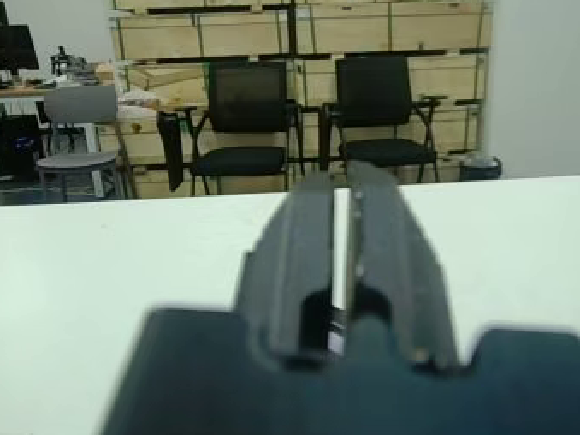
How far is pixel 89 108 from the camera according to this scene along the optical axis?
99.40 inches

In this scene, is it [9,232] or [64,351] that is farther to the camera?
[9,232]

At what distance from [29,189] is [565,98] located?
9.900ft

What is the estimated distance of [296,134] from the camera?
2.684 metres

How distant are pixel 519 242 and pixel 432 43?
2449 mm

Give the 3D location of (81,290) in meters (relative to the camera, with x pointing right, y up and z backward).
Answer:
(-0.181, -0.063, -0.454)

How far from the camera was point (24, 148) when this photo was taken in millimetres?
3207

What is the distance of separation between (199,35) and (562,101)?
6.198ft

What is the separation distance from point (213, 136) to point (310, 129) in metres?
0.528

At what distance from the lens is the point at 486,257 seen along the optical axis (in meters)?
0.452

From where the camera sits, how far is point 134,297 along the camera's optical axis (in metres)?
0.433

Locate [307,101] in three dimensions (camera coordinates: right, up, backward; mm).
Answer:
(96, 631, -2766)

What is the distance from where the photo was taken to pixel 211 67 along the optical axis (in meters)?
2.439

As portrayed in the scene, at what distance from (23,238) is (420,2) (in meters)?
2.538

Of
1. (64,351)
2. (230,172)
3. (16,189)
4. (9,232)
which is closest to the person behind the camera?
(64,351)

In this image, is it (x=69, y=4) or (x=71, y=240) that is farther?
(x=69, y=4)

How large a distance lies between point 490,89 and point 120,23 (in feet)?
6.370

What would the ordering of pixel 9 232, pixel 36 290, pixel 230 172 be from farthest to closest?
pixel 230 172, pixel 9 232, pixel 36 290

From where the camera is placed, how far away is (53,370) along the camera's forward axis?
345 mm

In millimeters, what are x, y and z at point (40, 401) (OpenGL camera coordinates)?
(-150, -111, -315)

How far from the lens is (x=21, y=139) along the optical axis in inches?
126.16

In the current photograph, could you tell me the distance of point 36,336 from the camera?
0.389 meters
